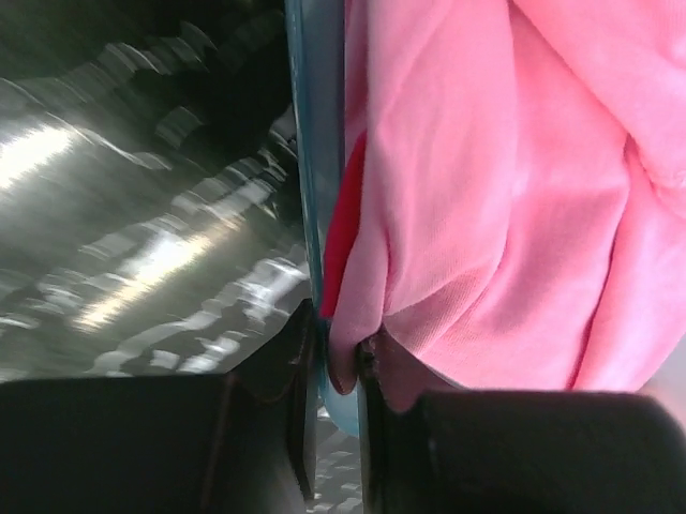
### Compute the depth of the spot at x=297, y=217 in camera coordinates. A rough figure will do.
190 mm

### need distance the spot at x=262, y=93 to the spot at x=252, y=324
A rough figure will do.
116 mm

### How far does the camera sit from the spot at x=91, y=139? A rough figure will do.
137 mm

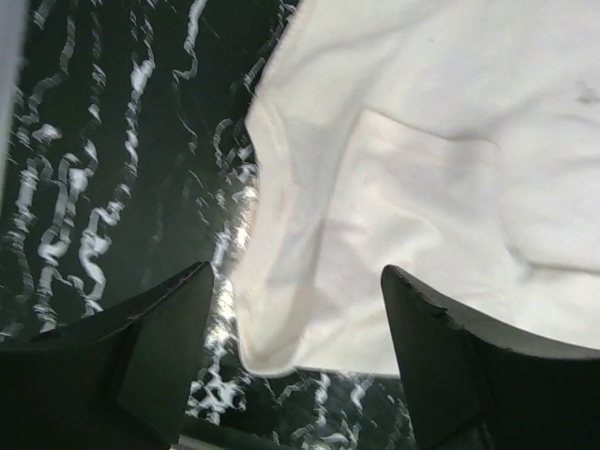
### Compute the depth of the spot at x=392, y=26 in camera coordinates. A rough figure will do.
287 mm

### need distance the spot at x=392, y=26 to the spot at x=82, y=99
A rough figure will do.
273 mm

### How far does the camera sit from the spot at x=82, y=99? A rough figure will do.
321 mm

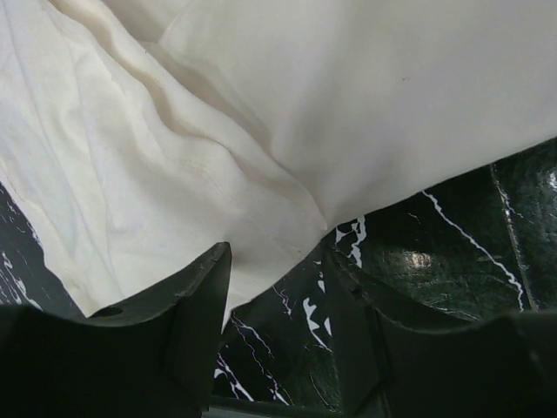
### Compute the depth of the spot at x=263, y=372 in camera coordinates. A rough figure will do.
234 mm

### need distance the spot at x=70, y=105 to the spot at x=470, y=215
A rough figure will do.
231 mm

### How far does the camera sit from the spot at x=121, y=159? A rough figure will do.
165 mm

